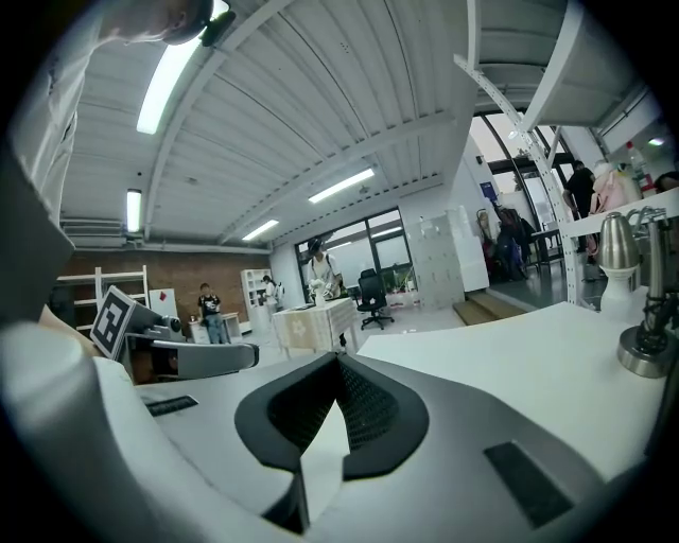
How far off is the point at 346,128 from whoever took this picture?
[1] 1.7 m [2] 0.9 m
1
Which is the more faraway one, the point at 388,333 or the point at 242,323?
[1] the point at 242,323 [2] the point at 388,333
1
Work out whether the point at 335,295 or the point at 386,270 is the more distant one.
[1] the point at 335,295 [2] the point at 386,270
2
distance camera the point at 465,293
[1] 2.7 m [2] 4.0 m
1
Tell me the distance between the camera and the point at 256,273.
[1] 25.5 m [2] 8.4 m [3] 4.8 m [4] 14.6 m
3
